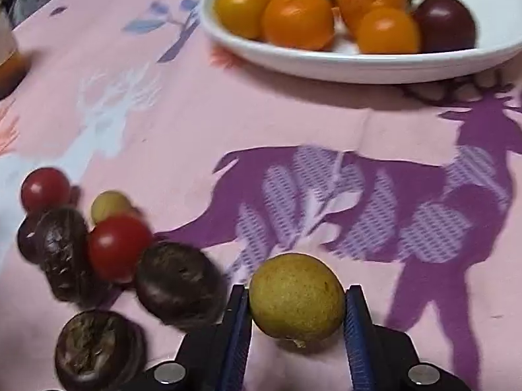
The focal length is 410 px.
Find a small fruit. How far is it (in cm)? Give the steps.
Position in the image: (296, 302)
Edge pixels: (249, 302), (345, 302)
Size in pixels = 345 - 249 = 96 px
Actual size ≈ 2.7 cm
Depth = focal length × actual size / size in pixels = 410 × 2.7 / 96 = 11.5 cm
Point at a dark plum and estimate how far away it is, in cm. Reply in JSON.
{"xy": [445, 24], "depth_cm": 19.3}
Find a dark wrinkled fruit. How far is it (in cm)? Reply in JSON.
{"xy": [179, 285], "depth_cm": 13.6}
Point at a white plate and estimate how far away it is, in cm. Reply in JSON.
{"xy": [514, 10], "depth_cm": 24.0}
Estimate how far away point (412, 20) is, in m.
0.192
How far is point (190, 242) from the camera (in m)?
0.174
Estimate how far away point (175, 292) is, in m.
0.134
